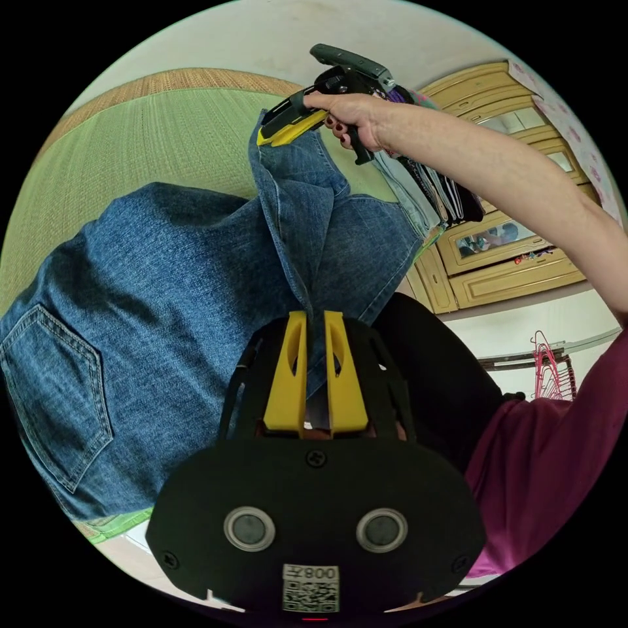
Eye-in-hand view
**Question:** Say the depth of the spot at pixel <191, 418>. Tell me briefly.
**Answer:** It's 20.8 cm away.

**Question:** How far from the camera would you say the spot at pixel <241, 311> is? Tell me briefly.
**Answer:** About 23.8 cm from the camera.

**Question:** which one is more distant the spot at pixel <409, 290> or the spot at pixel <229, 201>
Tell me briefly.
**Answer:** Farther: the spot at pixel <409, 290>

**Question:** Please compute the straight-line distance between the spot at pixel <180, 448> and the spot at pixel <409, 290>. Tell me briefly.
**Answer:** roughly 242.7 cm

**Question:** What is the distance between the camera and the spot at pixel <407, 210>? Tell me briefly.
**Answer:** Somewhere near 80.3 cm.

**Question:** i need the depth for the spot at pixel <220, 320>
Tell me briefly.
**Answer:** It's 21.9 cm away.

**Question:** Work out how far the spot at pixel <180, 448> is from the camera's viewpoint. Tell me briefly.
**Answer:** 18.8 cm.

